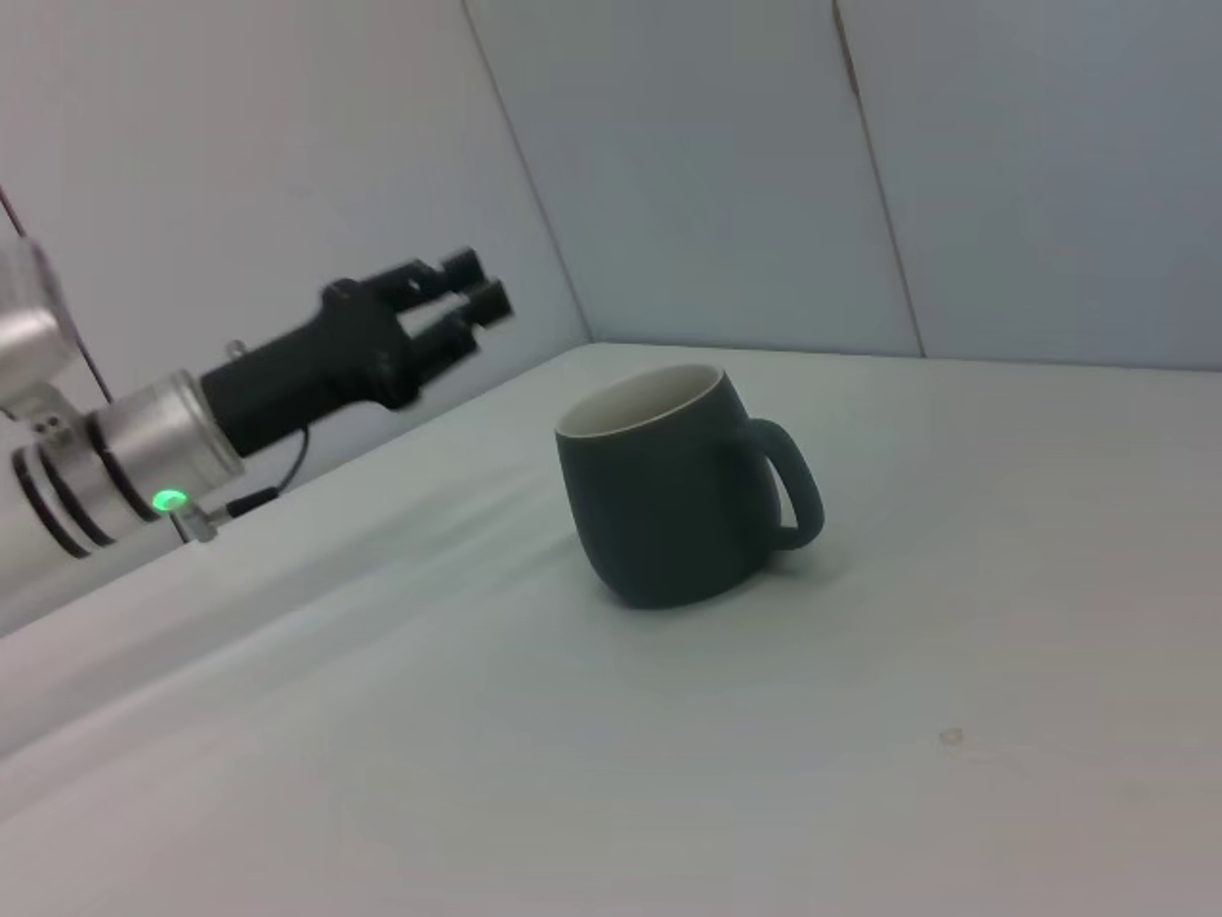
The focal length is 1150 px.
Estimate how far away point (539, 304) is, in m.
1.013
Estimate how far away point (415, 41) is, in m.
0.921
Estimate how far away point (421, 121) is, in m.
0.932
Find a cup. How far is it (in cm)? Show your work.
Location: (671, 491)
Opposite edges: (576, 528), (789, 437)
Apparent size = √((789 − 576)² + (528 − 437)²) = 232 px
Physical size ≈ 11.0 cm
Distance = focal length × physical size ÷ apparent size = 1150 × 11.0 ÷ 232 = 54.5 cm
